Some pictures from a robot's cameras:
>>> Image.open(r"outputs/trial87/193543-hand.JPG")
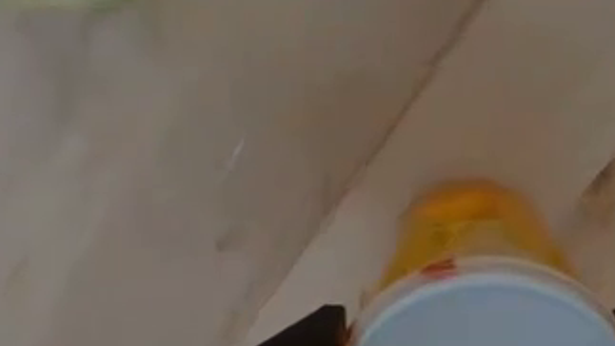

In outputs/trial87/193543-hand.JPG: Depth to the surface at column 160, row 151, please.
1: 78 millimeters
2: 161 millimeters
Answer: 2
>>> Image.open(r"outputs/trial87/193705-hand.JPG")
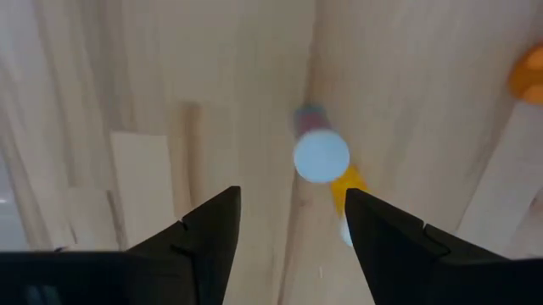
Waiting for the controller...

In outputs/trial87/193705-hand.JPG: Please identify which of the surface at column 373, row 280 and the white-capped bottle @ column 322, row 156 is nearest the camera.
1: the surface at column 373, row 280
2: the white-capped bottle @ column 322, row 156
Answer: 1
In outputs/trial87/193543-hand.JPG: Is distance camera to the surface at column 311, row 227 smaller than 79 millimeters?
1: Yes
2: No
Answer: 2
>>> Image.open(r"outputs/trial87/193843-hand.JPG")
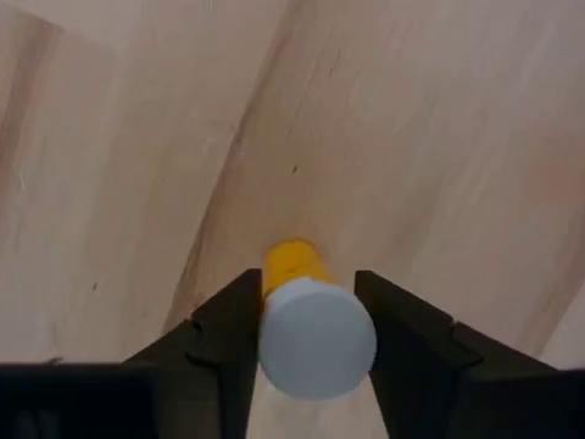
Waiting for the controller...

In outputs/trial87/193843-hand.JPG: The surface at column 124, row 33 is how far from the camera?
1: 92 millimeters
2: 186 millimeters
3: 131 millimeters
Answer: 3
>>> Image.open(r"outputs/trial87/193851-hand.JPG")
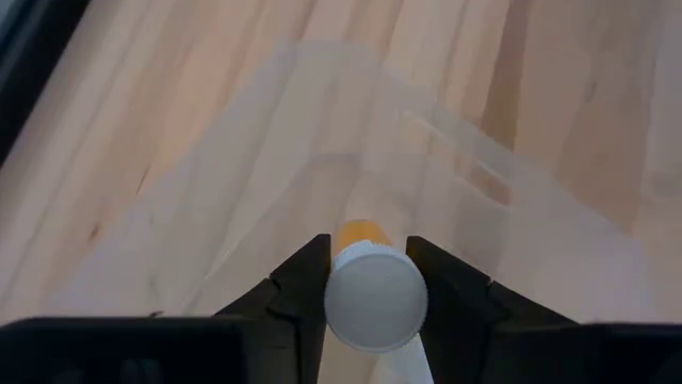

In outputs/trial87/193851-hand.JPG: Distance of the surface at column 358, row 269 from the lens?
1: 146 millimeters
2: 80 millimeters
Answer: 2
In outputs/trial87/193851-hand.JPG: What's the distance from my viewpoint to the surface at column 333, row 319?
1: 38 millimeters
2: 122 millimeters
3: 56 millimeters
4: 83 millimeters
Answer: 4
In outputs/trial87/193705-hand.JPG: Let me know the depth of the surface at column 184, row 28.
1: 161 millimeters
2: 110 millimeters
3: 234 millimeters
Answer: 1
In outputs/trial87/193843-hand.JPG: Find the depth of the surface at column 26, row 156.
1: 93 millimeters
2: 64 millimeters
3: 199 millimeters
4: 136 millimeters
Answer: 4
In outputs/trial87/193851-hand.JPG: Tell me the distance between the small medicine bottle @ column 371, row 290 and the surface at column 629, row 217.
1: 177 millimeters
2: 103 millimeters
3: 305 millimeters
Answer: 1
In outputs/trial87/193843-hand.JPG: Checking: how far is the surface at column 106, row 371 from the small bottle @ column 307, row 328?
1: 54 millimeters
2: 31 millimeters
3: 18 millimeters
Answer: 1
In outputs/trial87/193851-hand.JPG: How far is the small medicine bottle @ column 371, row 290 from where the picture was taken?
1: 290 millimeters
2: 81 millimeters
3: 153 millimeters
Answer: 2
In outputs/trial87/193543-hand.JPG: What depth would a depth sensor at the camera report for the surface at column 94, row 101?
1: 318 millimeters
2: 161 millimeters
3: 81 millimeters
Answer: 2
